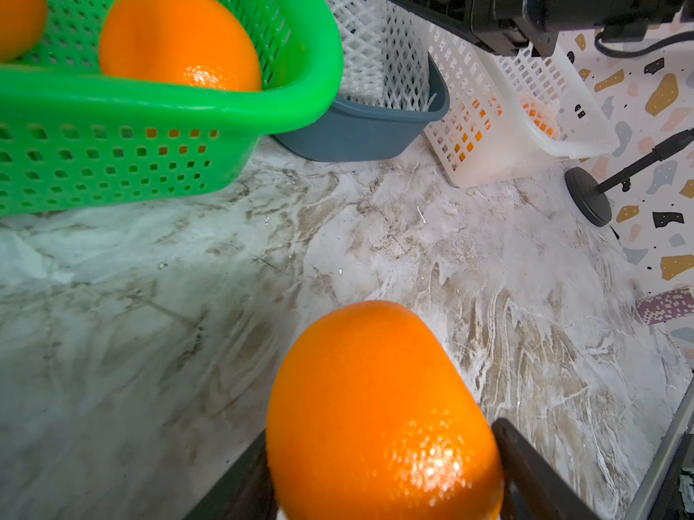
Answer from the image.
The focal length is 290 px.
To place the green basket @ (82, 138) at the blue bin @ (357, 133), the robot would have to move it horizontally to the right in the image.
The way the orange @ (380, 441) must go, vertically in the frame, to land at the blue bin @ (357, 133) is up.
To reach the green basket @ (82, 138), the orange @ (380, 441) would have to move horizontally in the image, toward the left.
